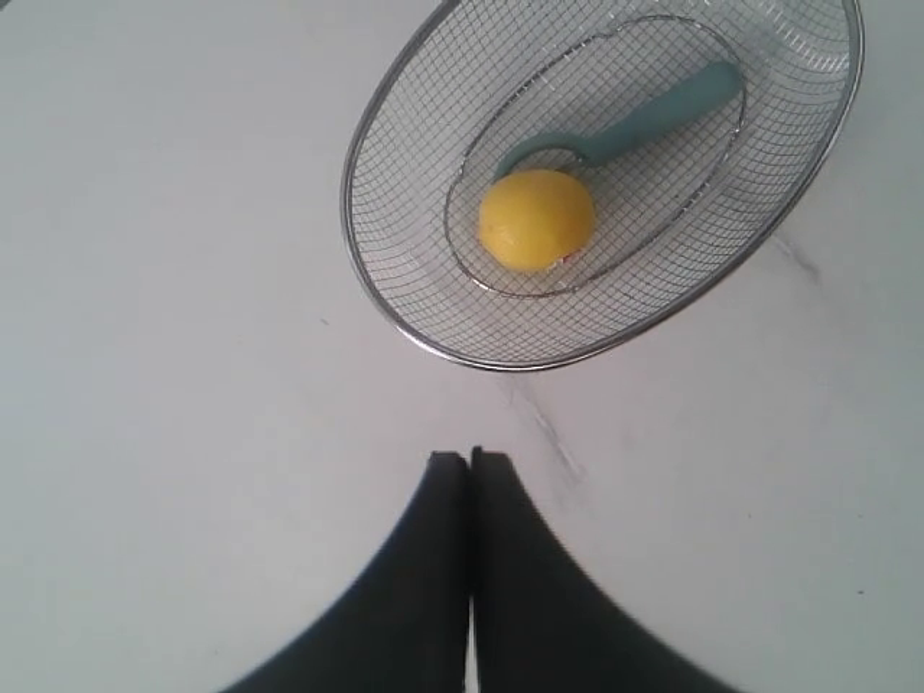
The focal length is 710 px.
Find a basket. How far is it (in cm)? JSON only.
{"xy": [378, 273], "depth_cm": 41.5}
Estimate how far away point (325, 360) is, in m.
0.45
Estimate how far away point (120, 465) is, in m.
0.46
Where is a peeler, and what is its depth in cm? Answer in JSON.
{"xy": [648, 123], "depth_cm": 41.8}
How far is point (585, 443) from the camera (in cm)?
42.1
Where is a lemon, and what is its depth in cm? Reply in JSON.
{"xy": [537, 218], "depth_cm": 38.8}
